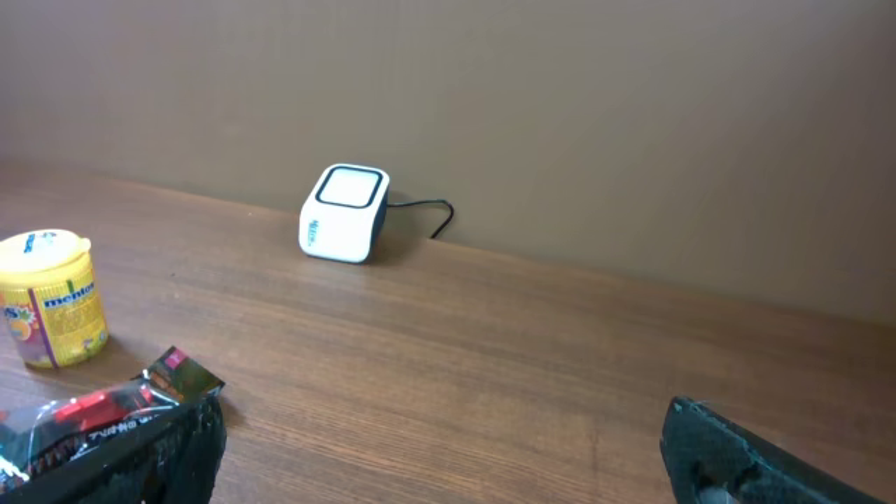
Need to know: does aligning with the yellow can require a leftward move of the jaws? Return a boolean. True
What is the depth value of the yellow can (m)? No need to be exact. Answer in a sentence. That's 0.32 m.
